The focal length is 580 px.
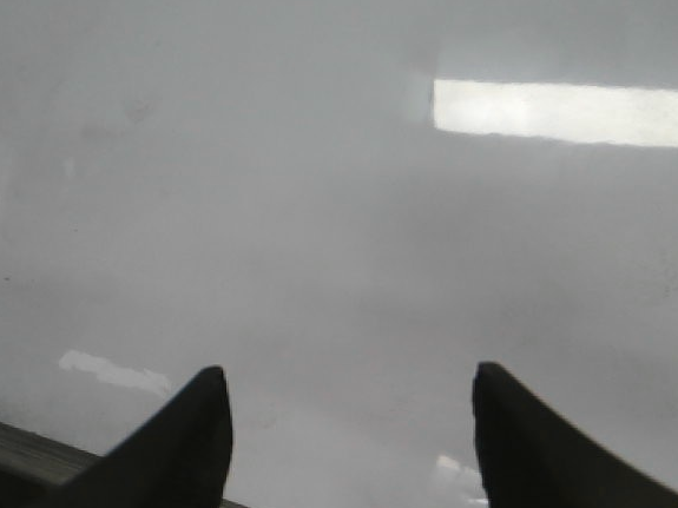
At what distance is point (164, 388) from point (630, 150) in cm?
24.2

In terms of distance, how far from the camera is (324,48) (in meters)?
0.29

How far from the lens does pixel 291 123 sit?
11.31 inches

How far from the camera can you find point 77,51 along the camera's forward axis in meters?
0.32

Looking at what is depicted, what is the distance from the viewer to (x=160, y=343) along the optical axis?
28.8 cm

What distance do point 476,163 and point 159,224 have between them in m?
0.16

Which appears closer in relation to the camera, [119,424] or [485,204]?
[485,204]

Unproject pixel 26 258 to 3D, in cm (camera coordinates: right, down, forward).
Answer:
(-16.5, 0.2, 31.4)

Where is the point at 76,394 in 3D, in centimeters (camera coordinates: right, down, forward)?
(-13.1, 7.0, 29.5)

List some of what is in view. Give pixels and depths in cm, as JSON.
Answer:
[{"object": "glare strip", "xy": [576, 112], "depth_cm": 25.8}]

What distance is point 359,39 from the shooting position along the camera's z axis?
286 mm

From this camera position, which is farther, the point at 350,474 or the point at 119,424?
the point at 119,424

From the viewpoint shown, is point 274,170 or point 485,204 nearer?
point 485,204

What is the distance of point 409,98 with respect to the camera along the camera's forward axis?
276mm

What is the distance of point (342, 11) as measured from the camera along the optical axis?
0.29 m

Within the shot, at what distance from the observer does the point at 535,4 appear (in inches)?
10.59

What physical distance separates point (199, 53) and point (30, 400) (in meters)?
0.20

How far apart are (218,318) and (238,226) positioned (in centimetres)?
4.6
